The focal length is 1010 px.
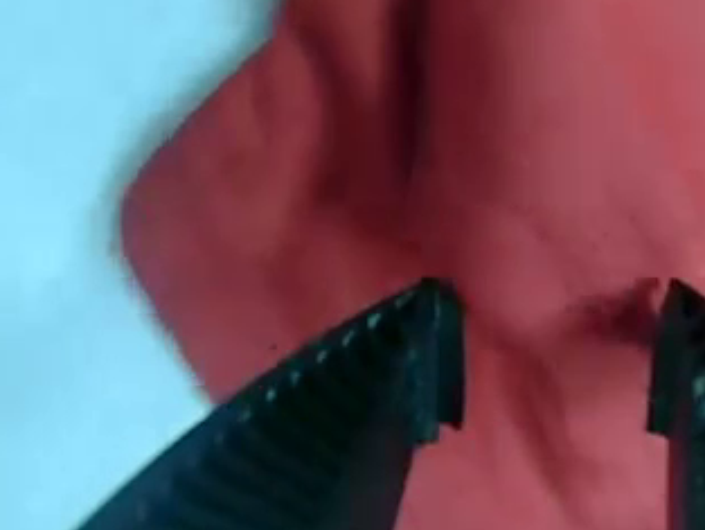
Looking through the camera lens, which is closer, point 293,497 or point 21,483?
point 293,497

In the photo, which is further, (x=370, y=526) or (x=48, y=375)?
(x=48, y=375)

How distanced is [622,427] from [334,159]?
0.055 metres

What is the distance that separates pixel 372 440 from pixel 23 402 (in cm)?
6.5

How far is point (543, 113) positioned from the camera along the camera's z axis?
0.424 ft

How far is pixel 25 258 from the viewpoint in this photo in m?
0.148

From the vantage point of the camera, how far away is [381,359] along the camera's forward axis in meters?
0.117

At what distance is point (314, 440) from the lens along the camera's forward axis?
10.5cm

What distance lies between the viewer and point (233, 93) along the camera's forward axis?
14.1cm

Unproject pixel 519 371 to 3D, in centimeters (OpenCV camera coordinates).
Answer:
(2.3, 1.5, 14.2)

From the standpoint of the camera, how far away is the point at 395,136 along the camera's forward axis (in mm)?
138

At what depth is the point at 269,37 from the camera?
141 millimetres

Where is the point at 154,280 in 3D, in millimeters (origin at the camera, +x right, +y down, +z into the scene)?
(-26, 2, 145)

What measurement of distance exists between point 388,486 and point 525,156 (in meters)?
0.046

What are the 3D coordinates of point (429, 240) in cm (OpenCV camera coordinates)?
(1.0, -0.3, 14.0)

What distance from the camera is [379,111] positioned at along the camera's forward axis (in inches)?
5.42

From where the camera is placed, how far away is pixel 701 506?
89 millimetres

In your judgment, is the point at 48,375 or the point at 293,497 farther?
the point at 48,375

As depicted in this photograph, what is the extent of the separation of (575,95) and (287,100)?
39 mm

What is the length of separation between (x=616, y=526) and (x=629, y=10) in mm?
73
